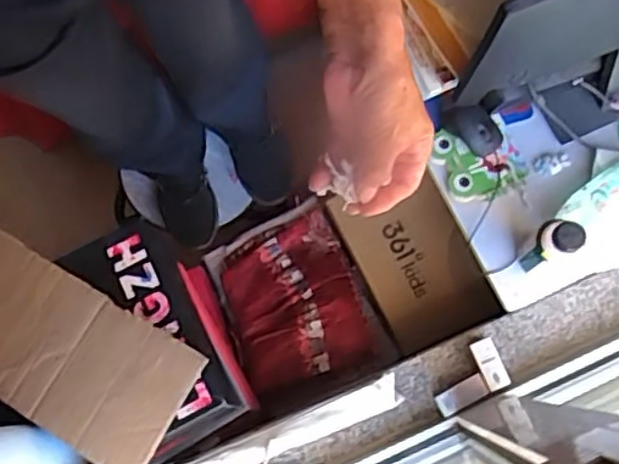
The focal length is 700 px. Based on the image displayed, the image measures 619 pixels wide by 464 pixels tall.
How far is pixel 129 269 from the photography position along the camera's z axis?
1.009m

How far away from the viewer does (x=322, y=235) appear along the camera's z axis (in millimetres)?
1265

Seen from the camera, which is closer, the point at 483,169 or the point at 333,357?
the point at 483,169

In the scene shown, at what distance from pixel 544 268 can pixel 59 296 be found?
69.8cm

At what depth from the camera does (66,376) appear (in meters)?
0.967

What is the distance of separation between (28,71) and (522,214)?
68.7cm

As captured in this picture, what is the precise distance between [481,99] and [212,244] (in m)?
0.582

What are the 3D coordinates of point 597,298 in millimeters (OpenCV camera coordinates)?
(437, 102, 1041)

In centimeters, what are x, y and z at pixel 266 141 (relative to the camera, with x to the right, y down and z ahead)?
(-8.3, -17.4, 134.7)

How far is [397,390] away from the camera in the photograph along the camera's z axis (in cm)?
102.0

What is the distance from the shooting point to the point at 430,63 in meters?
1.052

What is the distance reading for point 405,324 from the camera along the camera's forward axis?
3.867 feet

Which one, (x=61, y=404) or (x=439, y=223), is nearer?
(x=61, y=404)

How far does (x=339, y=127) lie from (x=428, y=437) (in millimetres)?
587

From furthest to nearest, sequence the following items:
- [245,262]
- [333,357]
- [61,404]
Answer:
[245,262]
[333,357]
[61,404]

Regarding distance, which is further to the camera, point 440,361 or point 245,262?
point 245,262

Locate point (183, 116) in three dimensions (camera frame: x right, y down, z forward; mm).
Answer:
(-204, -188, 1140)

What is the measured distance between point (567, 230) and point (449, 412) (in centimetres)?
31.3

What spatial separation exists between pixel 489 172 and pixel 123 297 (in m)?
0.561

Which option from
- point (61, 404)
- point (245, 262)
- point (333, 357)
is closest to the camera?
point (61, 404)

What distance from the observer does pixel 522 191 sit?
1.032m

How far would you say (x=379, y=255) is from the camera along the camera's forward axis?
4.009 feet

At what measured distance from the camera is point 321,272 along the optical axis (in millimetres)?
1223
